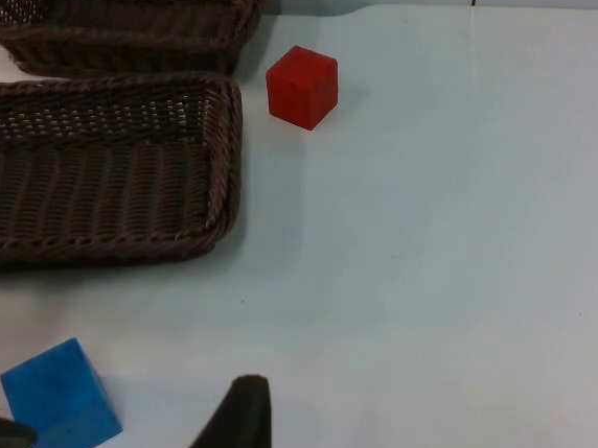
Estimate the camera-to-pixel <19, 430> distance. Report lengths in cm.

30.8 cm

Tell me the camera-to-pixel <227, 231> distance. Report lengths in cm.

45.0 cm

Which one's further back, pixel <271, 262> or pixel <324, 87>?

pixel <324, 87>

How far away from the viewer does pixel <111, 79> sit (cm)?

55.4 cm

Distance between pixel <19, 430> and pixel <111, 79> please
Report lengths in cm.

33.4 cm

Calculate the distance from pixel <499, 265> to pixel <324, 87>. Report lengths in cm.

22.6 cm

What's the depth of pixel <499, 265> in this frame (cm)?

48.0 cm

